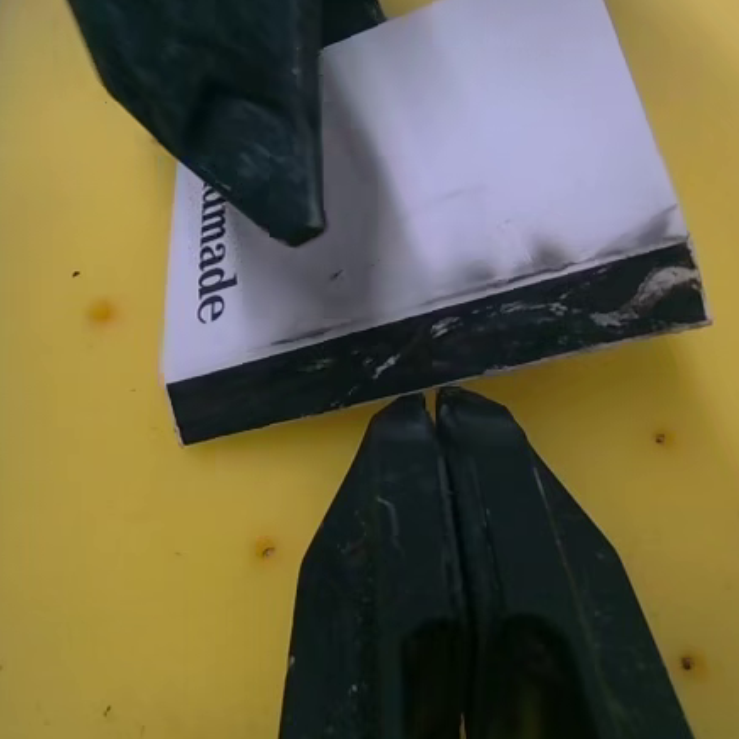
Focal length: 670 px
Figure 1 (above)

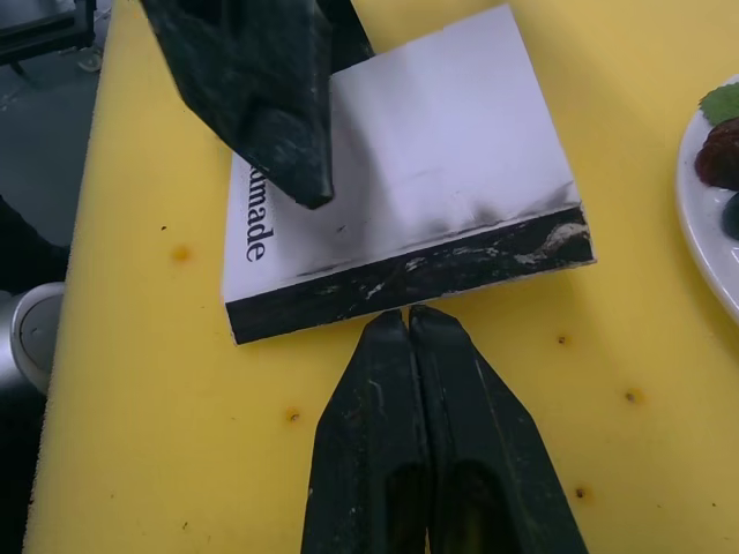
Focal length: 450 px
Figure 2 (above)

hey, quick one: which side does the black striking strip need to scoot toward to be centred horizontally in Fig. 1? Left.
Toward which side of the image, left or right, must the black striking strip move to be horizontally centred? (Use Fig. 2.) Left.
